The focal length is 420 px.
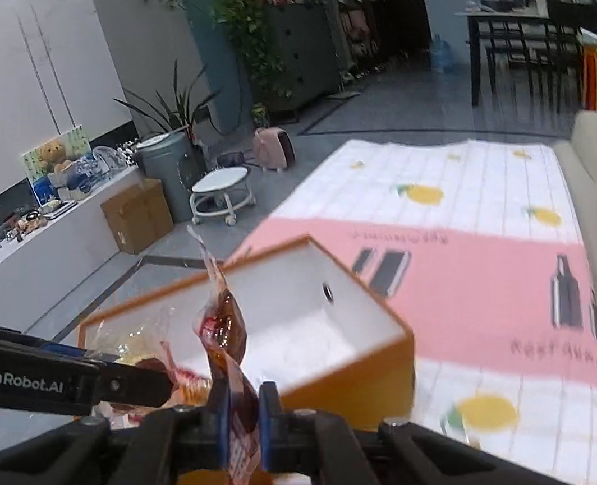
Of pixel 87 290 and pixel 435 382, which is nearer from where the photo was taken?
pixel 435 382

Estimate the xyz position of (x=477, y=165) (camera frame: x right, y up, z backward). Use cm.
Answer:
(40.7, 18.2, -88.5)

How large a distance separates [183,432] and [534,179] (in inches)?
35.23

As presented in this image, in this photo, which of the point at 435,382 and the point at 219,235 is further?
the point at 219,235

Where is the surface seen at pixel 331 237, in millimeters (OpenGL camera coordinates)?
(57, 9, -723)

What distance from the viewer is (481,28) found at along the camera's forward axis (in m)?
2.999

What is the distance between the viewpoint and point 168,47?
234.9 cm

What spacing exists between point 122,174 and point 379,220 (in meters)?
1.519

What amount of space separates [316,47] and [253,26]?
896 millimetres

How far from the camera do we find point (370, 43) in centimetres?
493.1

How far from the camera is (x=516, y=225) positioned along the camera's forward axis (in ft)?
2.121

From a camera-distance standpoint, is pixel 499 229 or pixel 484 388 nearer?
pixel 484 388

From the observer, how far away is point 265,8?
9.193 ft

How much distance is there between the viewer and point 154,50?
2.251 meters

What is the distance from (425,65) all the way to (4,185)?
4690 millimetres

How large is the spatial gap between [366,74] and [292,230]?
4440 millimetres

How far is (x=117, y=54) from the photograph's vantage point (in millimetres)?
2016

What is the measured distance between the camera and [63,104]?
1.750m

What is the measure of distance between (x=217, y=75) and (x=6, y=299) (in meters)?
2.123

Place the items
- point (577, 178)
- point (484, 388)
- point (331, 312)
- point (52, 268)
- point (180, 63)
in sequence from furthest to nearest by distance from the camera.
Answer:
point (180, 63)
point (52, 268)
point (577, 178)
point (331, 312)
point (484, 388)

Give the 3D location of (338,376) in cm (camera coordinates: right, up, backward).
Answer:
(3.2, -10.2, -31.2)

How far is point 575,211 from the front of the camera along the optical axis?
664 mm

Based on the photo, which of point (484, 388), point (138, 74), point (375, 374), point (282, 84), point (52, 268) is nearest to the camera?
point (375, 374)
